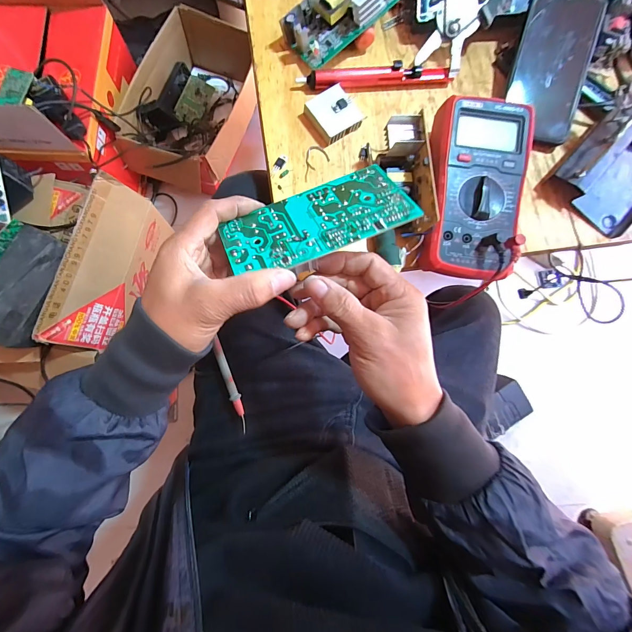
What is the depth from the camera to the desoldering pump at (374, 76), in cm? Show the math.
Opposite edges: (296, 81), (450, 71)
True size across the line of sight: about 18.3 cm
Size in the image = sqrt((450 - 296)^2 + (81 - 71)^2) = 154 px
Focal length: about 320 px
Distance from the camera = focal length * true size / size in the image = 320 * 18.3 / 154 = 38.0 cm
